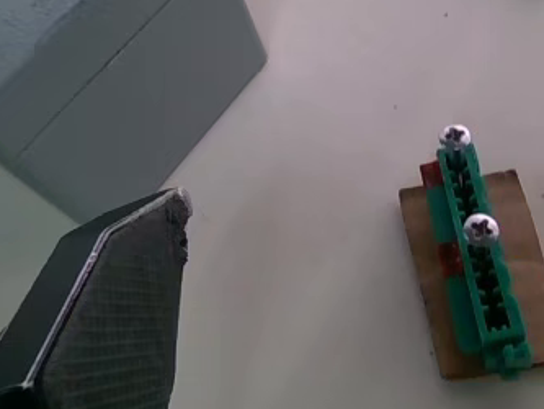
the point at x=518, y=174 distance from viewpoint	5.4 inches
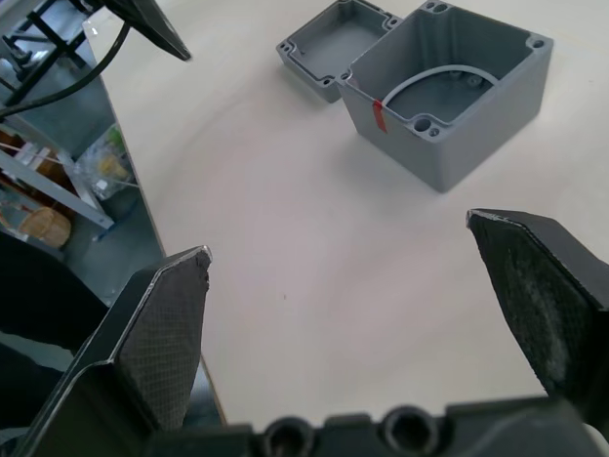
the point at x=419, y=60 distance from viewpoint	9.3 inches
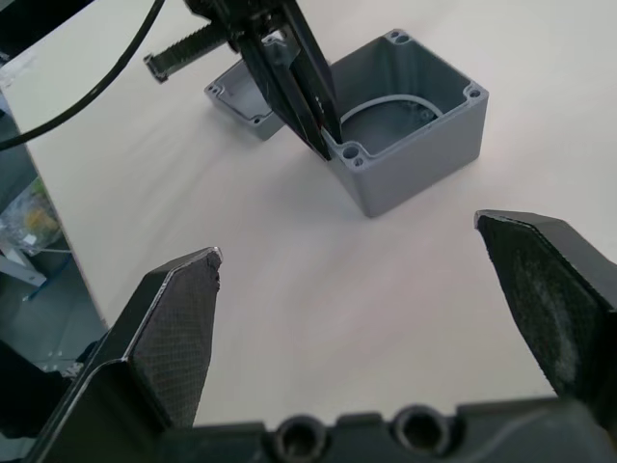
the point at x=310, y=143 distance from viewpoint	7.4 inches
